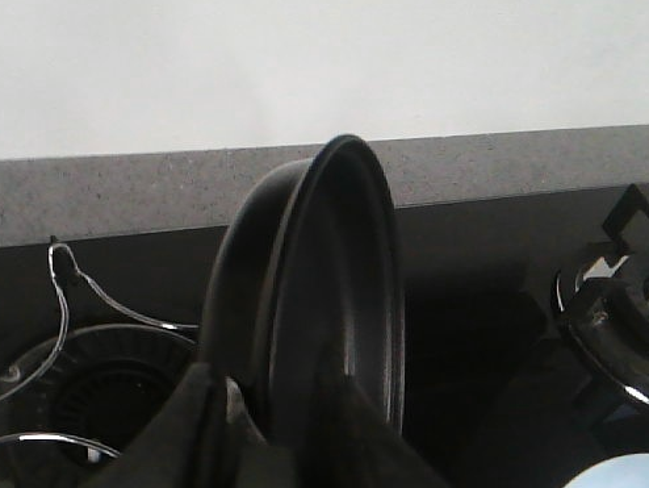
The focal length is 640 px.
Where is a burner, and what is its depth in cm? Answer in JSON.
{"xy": [626, 311], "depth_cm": 48.7}
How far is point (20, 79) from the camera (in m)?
0.475
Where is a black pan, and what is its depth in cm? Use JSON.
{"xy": [305, 292], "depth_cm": 22.2}
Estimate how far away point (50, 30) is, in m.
0.455
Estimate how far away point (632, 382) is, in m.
0.457
